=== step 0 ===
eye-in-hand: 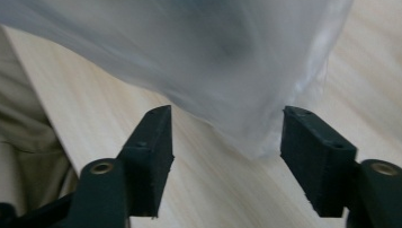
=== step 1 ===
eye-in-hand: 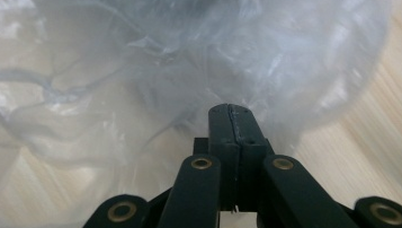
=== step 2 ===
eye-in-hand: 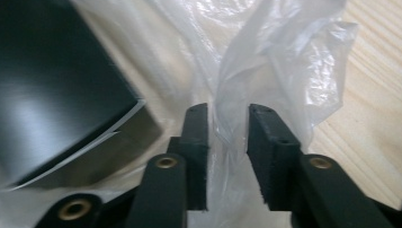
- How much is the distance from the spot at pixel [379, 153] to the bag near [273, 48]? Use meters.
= 0.084
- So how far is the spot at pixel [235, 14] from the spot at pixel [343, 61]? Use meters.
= 0.073
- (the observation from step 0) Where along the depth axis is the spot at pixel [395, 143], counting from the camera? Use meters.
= 0.160
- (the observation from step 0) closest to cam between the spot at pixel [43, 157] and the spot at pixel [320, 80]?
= spot at pixel [320, 80]
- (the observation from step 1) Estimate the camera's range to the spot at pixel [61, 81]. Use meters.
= 0.123
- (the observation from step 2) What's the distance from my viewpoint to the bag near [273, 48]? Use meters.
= 0.145
